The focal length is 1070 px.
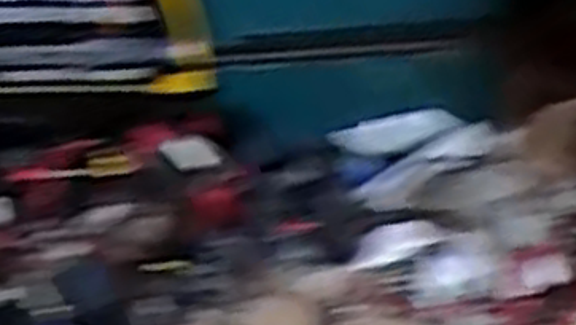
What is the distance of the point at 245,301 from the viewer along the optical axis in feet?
2.702

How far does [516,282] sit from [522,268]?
0.012 meters

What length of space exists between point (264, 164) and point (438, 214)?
0.142m

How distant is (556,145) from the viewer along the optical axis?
836 mm

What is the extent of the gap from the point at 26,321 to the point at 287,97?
0.259 m

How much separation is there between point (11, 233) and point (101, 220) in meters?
0.075

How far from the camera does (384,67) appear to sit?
32.15 inches

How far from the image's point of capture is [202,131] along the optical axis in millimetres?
858

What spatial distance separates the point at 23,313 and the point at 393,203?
0.965 feet

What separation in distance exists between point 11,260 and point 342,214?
0.267 meters

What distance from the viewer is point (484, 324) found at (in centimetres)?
79.6

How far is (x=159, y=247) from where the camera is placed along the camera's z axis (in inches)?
34.43

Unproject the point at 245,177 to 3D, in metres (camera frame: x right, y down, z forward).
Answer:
(-0.033, 0.012, 0.847)

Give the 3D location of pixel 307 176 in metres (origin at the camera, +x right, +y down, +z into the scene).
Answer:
(0.016, 0.011, 0.847)

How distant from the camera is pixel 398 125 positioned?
0.848 metres

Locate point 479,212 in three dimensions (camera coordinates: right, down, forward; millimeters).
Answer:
(149, 39, 827)

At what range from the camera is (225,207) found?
839 mm

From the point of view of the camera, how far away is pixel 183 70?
0.813 meters
